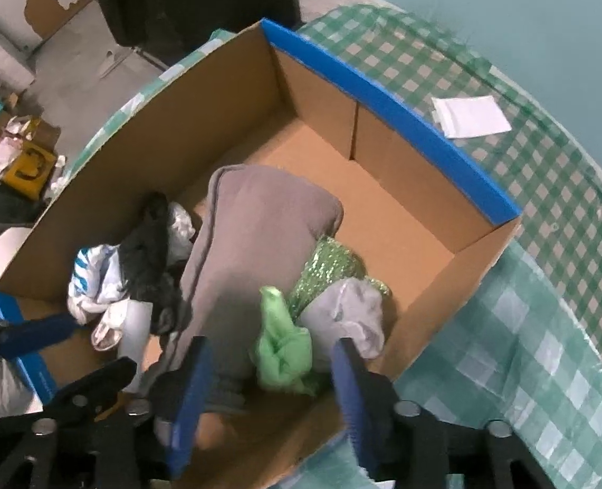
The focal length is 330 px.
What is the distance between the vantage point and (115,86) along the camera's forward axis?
1271mm

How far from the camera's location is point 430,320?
0.550 feet

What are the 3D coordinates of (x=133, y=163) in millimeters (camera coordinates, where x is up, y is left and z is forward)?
(64, 125, 219)

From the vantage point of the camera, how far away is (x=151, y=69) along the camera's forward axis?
1.265 meters

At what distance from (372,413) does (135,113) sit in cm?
21.9

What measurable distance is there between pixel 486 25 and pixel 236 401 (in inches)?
34.31

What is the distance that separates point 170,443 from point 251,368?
0.142 meters

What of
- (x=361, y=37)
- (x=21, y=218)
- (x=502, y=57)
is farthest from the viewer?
(x=21, y=218)

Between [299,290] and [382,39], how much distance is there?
0.812 m

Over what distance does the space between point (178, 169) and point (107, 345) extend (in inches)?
6.44

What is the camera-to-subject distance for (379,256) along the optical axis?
263 mm

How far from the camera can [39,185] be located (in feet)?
3.594

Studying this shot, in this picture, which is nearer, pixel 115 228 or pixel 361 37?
pixel 115 228

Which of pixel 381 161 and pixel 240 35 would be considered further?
pixel 381 161

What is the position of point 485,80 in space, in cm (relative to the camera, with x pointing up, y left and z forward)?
(41.5, -47.3, 65.2)

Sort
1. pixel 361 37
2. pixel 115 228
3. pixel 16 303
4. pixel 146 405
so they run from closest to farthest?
pixel 146 405 → pixel 16 303 → pixel 115 228 → pixel 361 37

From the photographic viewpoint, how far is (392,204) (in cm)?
27.3

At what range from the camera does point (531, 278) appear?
248 mm

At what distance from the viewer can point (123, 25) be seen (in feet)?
2.407

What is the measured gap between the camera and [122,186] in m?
0.227

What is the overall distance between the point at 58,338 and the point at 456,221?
0.270 m

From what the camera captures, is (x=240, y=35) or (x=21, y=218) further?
(x=21, y=218)

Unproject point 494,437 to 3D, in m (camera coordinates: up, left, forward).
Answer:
(-0.048, -0.052, 0.063)
